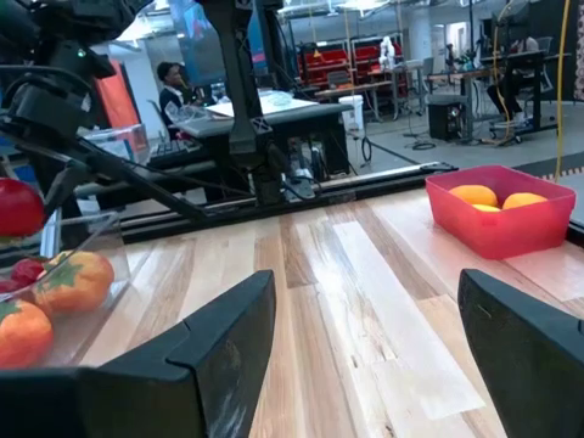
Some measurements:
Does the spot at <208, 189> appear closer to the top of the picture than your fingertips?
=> yes
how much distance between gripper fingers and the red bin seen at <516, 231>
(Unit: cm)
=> 41.4 cm
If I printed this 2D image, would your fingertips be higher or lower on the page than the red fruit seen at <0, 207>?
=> lower
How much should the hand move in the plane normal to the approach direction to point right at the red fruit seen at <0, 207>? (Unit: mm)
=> left 337 mm; down 63 mm
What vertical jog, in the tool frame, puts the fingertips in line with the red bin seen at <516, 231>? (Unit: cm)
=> down 11.6 cm
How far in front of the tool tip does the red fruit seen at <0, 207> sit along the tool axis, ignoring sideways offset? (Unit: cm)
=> 26.9 cm
